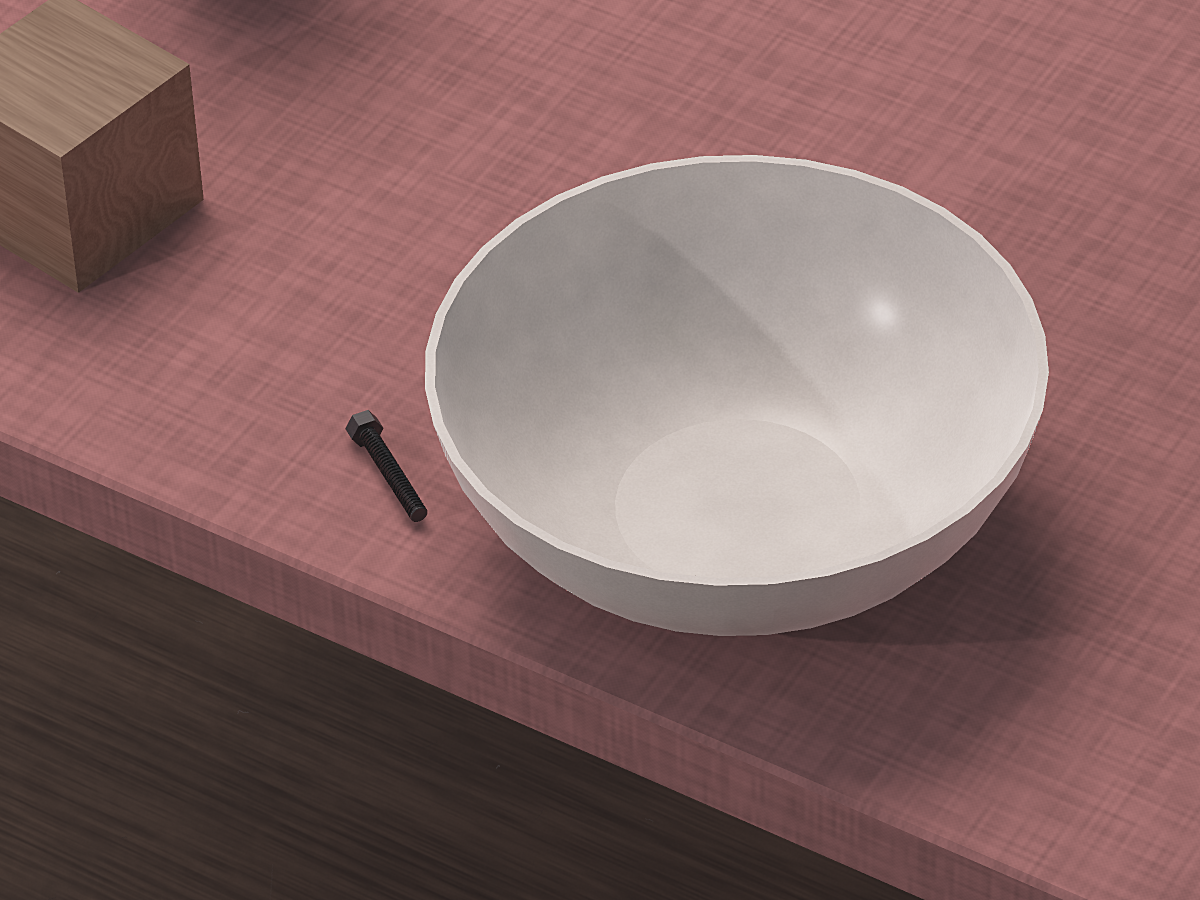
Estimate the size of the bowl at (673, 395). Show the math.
Real size ≈ 18.1 cm
Edges: (427, 395), (1044, 395)
Size in the image = 1044 − 427 = 617 px
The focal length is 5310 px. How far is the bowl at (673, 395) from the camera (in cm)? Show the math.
Depth = focal length × real size ÷ size in the image = 5310 × 18.1 ÷ 617 = 155.8 cm
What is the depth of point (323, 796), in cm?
244.4
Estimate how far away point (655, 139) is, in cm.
174.2
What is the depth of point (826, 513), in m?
1.61
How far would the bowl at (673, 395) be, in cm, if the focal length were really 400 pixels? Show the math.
Depth = focal length × real size ÷ size in the image = 400 × 18.1 ÷ 617 = 11.7 cm
